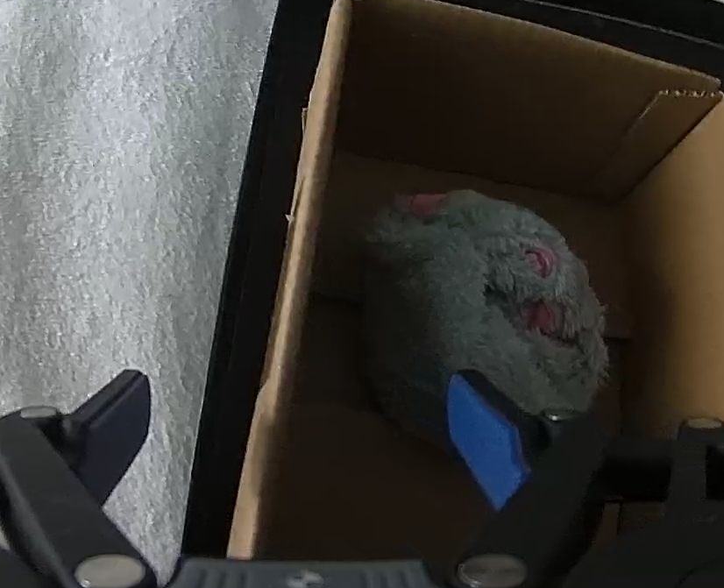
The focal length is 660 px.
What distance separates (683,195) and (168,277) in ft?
0.650

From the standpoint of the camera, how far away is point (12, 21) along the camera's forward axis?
0.929ft

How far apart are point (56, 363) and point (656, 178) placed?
9.64 inches

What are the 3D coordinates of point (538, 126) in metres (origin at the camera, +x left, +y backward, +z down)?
(-0.066, -0.230, -0.061)

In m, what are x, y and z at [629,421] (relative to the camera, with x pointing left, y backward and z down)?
(-0.104, -0.235, 0.051)

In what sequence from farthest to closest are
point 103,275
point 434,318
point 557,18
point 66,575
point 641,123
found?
point 557,18 > point 103,275 > point 641,123 > point 434,318 > point 66,575

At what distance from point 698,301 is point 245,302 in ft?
0.527

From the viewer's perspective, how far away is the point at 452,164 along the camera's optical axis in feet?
0.844

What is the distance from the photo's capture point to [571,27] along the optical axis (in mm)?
315

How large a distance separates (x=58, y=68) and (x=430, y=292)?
8.51 inches

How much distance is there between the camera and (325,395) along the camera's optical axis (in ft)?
0.751

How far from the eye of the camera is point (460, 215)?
0.198 metres

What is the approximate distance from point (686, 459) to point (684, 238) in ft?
0.509

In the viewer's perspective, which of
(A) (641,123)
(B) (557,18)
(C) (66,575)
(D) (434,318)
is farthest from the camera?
(B) (557,18)

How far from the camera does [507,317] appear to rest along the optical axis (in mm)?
200

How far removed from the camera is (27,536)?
2.74 inches

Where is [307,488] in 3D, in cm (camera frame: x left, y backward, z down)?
(1.8, -21.9, 6.8)

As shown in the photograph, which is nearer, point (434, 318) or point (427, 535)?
point (434, 318)

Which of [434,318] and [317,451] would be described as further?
[317,451]

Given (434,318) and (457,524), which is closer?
(434,318)

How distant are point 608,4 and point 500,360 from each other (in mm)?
236

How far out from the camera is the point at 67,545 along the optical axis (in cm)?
6.5

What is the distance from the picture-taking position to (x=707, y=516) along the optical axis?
0.228 feet
